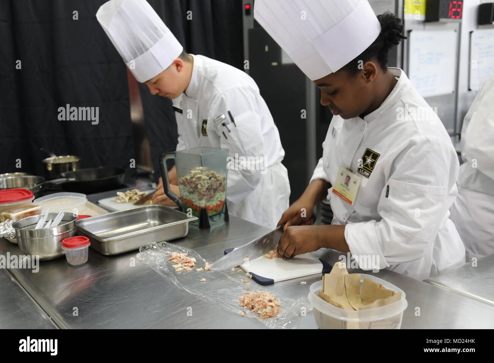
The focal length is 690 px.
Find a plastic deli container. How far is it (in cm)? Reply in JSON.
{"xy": [357, 317], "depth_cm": 141.7}
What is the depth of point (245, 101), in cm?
254.2
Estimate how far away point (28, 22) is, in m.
3.271
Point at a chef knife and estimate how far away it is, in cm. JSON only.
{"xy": [249, 250], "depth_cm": 189.6}
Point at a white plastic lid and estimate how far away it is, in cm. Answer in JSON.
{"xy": [62, 201], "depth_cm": 243.2}
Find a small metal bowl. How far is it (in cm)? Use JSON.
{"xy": [44, 235], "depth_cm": 191.7}
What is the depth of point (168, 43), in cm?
256.4
